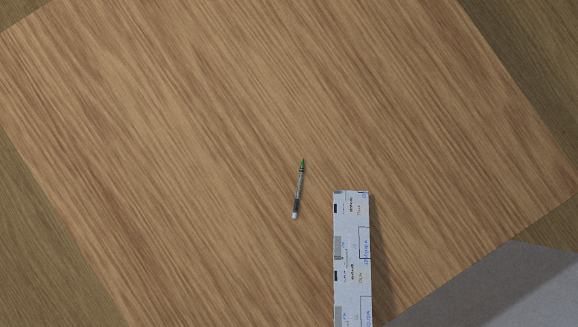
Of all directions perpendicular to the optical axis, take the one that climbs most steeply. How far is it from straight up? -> 86°
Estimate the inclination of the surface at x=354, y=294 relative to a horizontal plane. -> 16°
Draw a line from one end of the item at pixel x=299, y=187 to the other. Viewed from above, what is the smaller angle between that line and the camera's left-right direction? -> 81°
